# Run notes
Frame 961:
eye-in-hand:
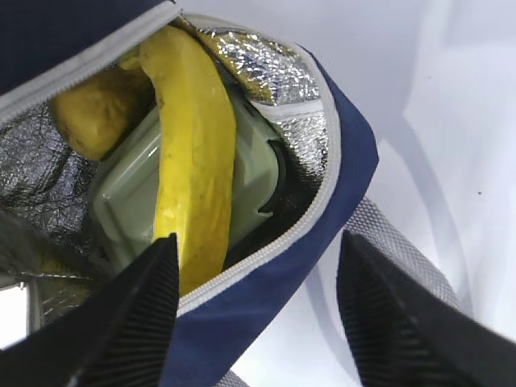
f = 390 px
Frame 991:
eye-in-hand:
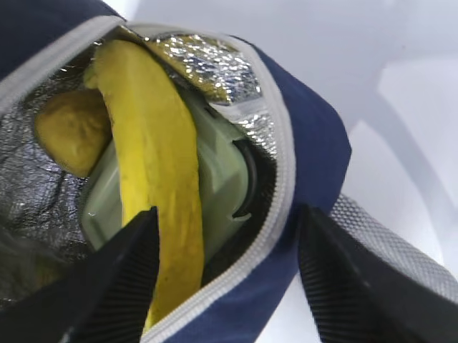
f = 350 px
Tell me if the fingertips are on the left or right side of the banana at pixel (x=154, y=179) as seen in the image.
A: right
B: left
A
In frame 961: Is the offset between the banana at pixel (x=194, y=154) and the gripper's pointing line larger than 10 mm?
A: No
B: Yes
B
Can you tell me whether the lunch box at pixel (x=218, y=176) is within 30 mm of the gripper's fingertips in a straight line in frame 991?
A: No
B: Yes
A
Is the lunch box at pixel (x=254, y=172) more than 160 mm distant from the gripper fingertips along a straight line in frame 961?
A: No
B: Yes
A
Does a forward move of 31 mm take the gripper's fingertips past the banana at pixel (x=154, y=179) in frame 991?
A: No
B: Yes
A
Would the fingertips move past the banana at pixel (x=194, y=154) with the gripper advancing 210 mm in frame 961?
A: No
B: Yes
B
